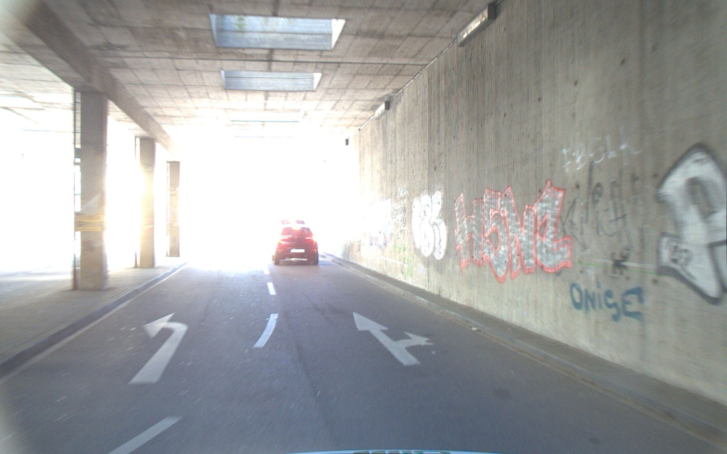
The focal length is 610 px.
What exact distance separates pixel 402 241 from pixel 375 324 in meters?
6.25

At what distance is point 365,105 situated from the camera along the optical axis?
59.3 ft

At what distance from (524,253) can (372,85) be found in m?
7.83

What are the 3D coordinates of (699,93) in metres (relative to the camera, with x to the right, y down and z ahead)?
(2.97, -1.12, 5.50)

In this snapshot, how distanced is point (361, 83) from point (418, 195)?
3066 mm

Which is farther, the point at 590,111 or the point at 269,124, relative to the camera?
the point at 269,124

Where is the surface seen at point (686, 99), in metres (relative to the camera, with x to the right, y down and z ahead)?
(2.93, -1.09, 5.66)

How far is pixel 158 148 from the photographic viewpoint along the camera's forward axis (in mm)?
21746

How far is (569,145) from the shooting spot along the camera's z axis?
7.76 meters

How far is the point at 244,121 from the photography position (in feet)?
68.2

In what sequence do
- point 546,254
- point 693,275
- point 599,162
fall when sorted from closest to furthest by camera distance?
point 693,275
point 599,162
point 546,254

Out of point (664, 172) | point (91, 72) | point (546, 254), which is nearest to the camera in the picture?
point (664, 172)

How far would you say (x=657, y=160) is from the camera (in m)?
6.09

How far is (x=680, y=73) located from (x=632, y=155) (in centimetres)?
98

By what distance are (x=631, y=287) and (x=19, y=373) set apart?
660cm

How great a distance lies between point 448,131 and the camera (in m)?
12.5

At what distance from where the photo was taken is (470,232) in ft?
37.0

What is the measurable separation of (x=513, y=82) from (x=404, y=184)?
6.96 m

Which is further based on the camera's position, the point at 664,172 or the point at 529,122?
the point at 529,122

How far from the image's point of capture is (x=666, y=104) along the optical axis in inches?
234

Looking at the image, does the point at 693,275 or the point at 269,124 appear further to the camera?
the point at 269,124

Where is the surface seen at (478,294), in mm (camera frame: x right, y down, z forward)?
(1932, 1208, 10833)

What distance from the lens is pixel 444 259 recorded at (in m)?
12.9
